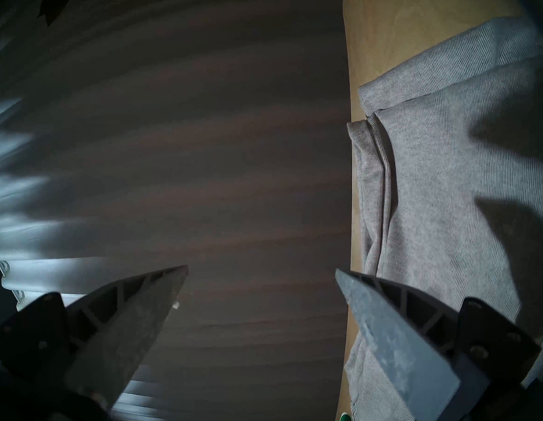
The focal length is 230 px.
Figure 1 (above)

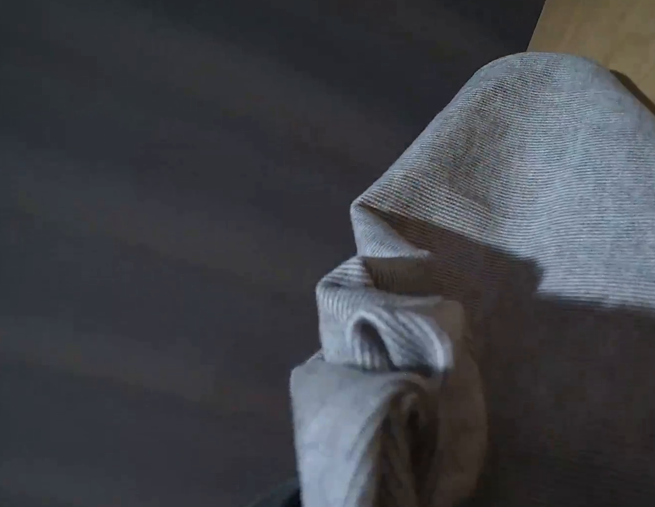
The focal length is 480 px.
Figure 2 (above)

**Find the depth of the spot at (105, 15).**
25.5 inches

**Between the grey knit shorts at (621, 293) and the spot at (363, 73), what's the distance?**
26.8 inches

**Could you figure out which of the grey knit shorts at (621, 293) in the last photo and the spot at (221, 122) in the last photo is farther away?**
the spot at (221, 122) in the last photo

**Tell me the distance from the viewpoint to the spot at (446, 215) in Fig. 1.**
6.1 inches

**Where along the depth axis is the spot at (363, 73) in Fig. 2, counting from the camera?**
29.8 inches

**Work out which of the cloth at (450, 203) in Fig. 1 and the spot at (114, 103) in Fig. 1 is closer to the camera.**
the cloth at (450, 203) in Fig. 1

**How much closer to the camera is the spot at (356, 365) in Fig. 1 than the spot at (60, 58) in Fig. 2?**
12.8 inches

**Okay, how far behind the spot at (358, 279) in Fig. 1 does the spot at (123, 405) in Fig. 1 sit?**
55.6 inches

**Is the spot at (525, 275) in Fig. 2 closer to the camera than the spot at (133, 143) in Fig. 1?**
yes

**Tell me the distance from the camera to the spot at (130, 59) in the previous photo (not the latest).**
26.9 inches

